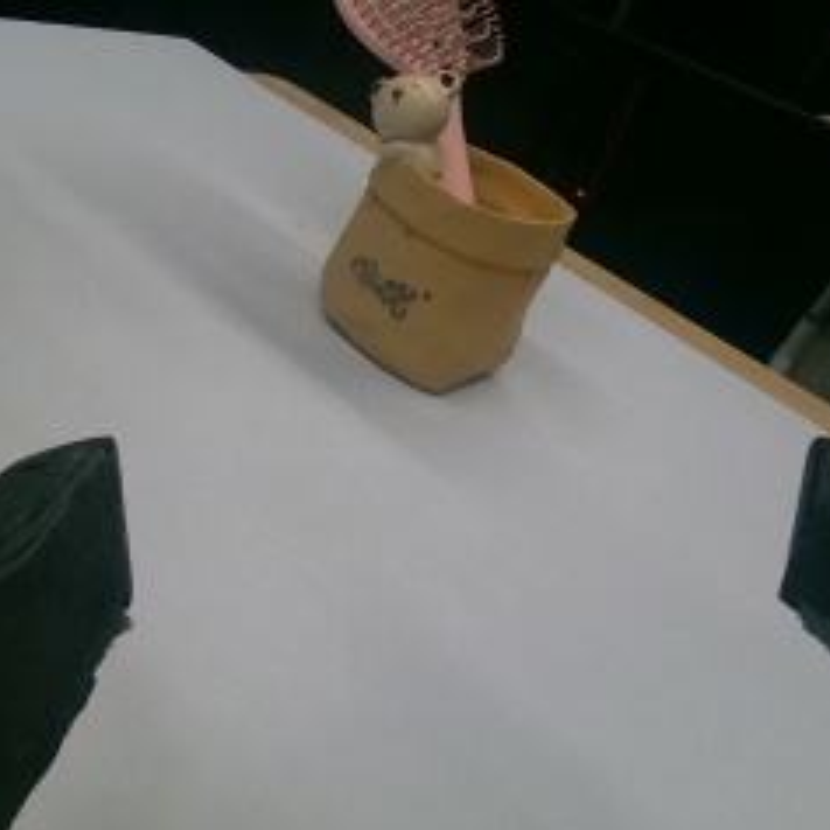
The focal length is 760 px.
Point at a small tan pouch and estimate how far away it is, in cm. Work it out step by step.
Pixel: (439, 260)
Edges: (351, 219), (527, 307)
Span in pixels = sqrt((527 - 351)^2 + (307 - 219)^2) = 197 px
Actual span: about 7.5 cm
Distance = focal length * actual span / span in pixels = 760 * 7.5 / 197 = 28.9 cm
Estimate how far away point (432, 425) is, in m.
0.28
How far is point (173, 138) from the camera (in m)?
0.44
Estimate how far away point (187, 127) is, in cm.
45.8
